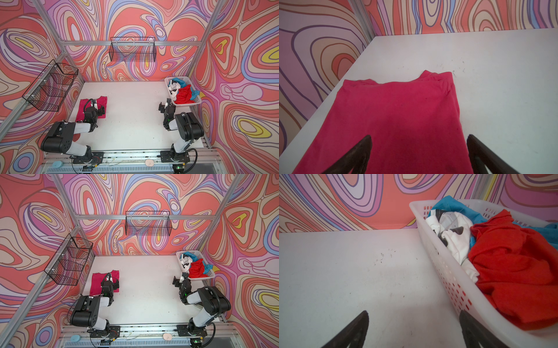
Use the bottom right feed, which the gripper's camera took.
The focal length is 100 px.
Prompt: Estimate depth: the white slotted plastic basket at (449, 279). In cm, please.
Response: 15.5 cm

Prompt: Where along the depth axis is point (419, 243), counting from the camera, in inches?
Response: 13.0 in

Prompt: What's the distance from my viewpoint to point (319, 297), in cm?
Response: 18.8 cm

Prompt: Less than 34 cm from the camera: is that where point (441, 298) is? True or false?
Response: True

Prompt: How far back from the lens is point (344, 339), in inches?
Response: 2.5 in

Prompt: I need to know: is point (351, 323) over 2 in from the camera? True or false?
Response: True

